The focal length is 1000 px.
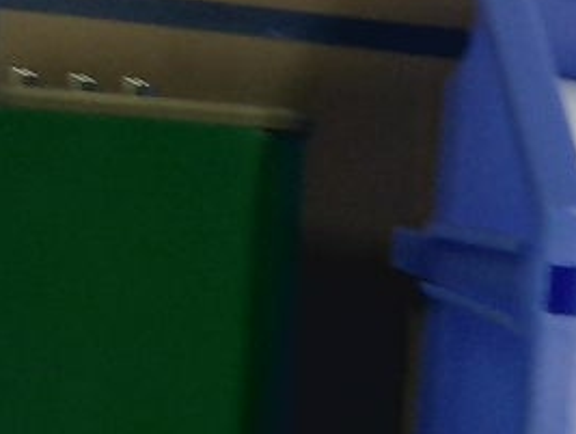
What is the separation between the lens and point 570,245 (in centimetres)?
20.0

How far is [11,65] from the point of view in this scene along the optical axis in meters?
0.323

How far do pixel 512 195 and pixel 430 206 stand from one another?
10.3 centimetres

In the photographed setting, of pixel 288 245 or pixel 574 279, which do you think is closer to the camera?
pixel 574 279

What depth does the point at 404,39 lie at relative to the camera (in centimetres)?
33.8

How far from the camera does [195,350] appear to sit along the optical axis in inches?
10.28

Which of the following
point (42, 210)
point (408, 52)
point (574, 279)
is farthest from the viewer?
point (408, 52)

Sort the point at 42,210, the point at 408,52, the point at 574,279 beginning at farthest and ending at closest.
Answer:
the point at 408,52 > the point at 42,210 > the point at 574,279

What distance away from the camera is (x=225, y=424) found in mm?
262

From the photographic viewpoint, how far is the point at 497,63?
0.238 m

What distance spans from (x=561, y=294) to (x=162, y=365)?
109mm

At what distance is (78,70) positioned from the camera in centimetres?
32.5

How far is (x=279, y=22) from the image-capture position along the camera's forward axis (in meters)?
0.332

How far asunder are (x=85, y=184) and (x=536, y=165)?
0.114 m

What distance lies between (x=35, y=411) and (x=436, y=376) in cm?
12.4

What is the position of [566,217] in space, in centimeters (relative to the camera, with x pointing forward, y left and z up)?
(20.0, -5.6, 0.0)

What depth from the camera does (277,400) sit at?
26.6 centimetres

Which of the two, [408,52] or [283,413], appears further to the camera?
[408,52]

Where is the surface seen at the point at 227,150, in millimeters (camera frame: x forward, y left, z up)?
(260, 16, 17)

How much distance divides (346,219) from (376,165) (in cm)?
2.1

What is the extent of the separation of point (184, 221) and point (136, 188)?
0.015m

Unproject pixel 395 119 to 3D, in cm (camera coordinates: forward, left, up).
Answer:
(33.8, -3.6, 3.3)
